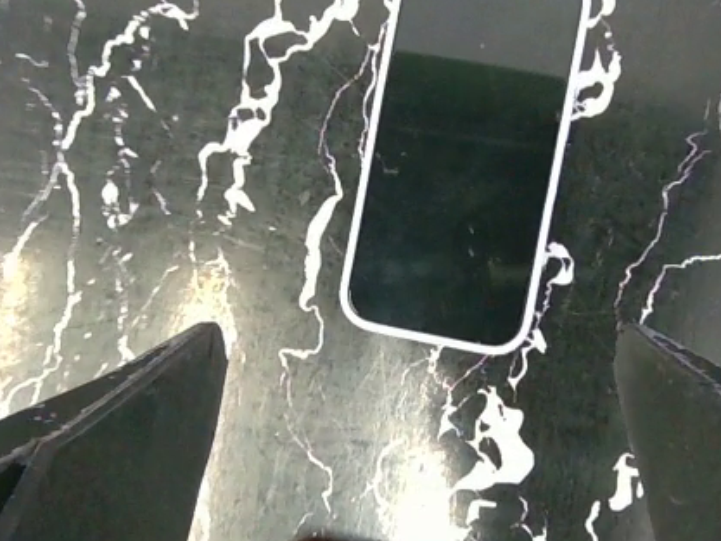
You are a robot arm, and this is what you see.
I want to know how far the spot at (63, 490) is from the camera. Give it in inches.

3.5in.

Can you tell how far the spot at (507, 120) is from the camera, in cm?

26.2cm.

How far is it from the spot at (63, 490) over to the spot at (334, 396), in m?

0.200m.

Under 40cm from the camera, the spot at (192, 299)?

Yes.

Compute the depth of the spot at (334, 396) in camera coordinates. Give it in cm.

28.5cm.

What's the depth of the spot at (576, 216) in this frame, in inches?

10.3in.

